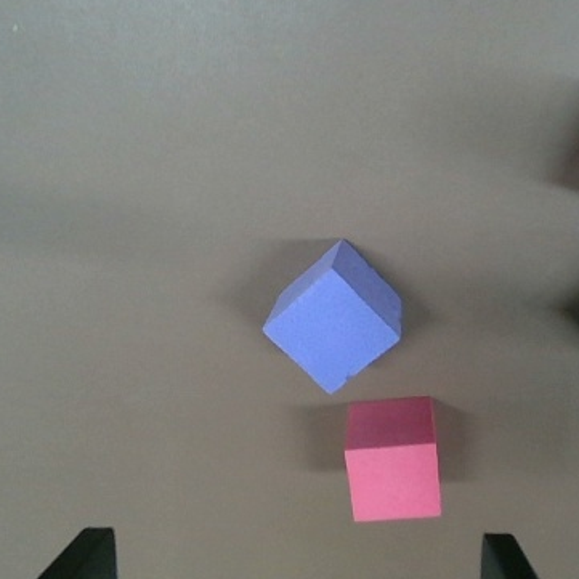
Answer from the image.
Ignore everything else; how wide is the pinkish-red block @ (392, 433)? Roughly is fine. Use a full sentence. The pinkish-red block @ (392, 433) is roughly 58 millimeters across.
what depth is the pinkish-red block @ (392, 433) at
Roughly is fine. Use a full sentence. The pinkish-red block @ (392, 433) is at a depth of 413 millimeters.
